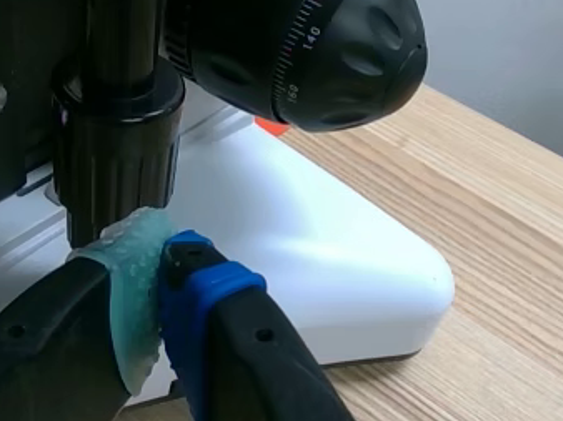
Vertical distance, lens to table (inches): 8.2
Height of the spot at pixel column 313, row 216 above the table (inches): 2.0
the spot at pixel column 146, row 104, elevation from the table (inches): 5.2
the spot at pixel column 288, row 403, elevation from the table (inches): 5.6
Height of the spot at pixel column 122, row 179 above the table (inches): 4.6
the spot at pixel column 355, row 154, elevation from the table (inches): 0.0
